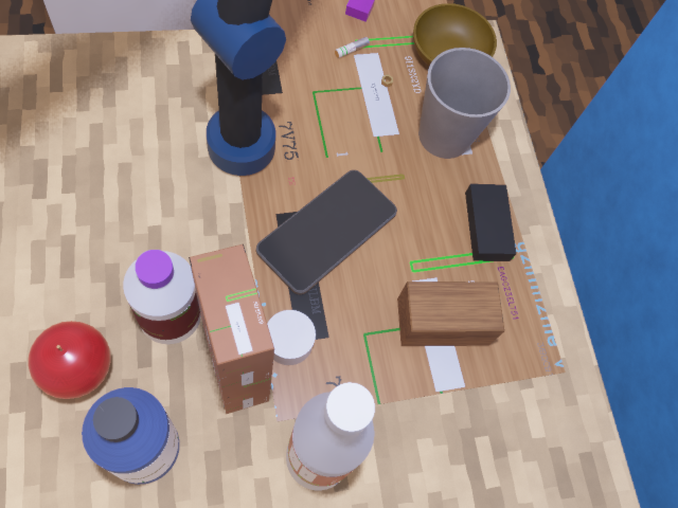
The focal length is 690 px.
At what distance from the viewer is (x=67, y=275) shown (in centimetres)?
67.8

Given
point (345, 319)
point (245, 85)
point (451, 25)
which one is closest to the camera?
point (245, 85)

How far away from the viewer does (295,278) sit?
27.36 inches

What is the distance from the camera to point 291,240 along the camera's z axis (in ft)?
2.335

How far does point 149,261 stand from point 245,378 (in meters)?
0.125

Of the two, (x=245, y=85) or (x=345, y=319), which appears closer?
(x=245, y=85)

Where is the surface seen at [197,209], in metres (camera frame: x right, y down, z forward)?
(-0.149, -0.047, 0.724)

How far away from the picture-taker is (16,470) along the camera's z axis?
60.2cm

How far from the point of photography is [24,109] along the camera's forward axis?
748 millimetres

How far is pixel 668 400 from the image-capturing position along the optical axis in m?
0.978

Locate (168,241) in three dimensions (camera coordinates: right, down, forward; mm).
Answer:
(-175, -13, 705)

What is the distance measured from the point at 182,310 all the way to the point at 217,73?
218mm

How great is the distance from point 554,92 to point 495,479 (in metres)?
1.565

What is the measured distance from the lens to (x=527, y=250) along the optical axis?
0.750 m

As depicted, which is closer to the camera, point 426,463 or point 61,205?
point 426,463

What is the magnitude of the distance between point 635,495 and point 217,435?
1.312ft

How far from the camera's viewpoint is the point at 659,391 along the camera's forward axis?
999mm

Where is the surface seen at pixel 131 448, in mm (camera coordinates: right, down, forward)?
(-153, 144, 509)

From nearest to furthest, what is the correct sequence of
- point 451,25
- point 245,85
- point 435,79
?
point 245,85 → point 435,79 → point 451,25

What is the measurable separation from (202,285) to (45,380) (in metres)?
0.194

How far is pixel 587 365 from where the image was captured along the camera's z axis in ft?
2.308

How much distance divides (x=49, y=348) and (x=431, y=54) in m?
0.547
